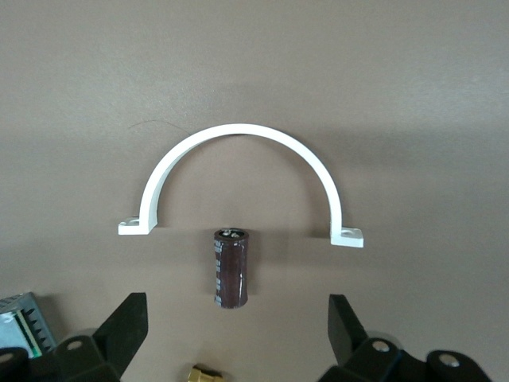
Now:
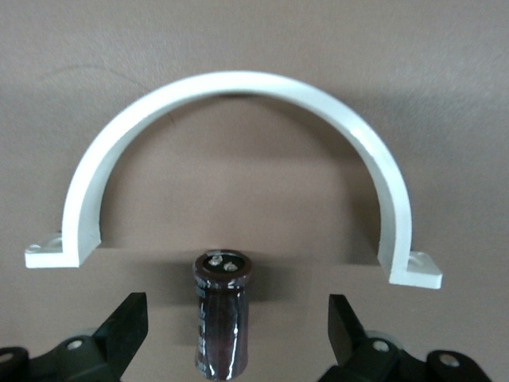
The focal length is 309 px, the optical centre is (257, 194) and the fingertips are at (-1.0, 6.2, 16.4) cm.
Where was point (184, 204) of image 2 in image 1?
[208, 199]
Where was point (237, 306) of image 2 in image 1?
[240, 259]
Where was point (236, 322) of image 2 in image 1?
[239, 269]
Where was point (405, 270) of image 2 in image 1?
[339, 236]
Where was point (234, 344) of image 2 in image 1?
[238, 284]
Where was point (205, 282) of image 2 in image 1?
[220, 243]
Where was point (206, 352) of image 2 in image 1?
[221, 288]
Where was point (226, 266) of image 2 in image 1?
[232, 235]
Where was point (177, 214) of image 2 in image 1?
[203, 205]
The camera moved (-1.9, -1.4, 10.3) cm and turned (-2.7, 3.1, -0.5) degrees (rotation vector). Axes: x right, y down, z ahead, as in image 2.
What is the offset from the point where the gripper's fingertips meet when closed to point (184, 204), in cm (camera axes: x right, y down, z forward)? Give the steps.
In image 1: (208, 199)
Lens distortion: small
With the camera's turn undone = (208, 199) rotated by (2.7, -3.1, 0.5) degrees = (191, 184)
Shift in y = 184 - 204 = -20 px
Pixels from centre = 184 - 194 = -10 px
Depth = (focal length * move down - pixels from centre * move ahead) / shift = (309 * (-1.4) - (-10) * 10.3) / (-20) = (-432.6 - (-103)) / (-20) = -329.6 / (-20) = 16.5 cm
Right of the camera = (x - centre x) * depth / focal length = (184 - 257) * 16.5 / 309 = -3.9 cm
Down from the camera = (y - centre y) * depth / focal length = (204 - 194) * 16.5 / 309 = 0.5 cm
From the fingertips = (right, down, depth) - fingertips = (-3.9, 0.5, 16.5) - (-1.0, 6.2, 16.4) = (-2.9, -5.7, 0.1) cm
Is that point where the fingertips would close? no
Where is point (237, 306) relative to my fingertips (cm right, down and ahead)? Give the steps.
In image 1: (240, 259)
Lens distortion: small
With the camera's turn undone = (240, 259) rotated by (2.7, -3.1, 0.5) degrees = (223, 244)
Shift in y = 244 - 306 = -62 px
Pixels from centre = 244 - 194 = 50 px
Depth = (focal length * move down - pixels from centre * move ahead) / shift = (309 * (-1.4) - 50 * 10.3) / (-62) = (-432.6 - 515) / (-62) = -947.6 / (-62) = 15.3 cm
Right of the camera = (x - centre x) * depth / focal length = (237 - 257) * 15.3 / 309 = -1.0 cm
Down from the camera = (y - centre y) * depth / focal length = (306 - 194) * 15.3 / 309 = 5.5 cm
From the fingertips = (right, down, depth) - fingertips = (-1.0, 5.5, 15.3) - (-1.0, 6.2, 16.4) = (0.0, -0.7, -1.1) cm
Is that point where the fingertips would close? yes
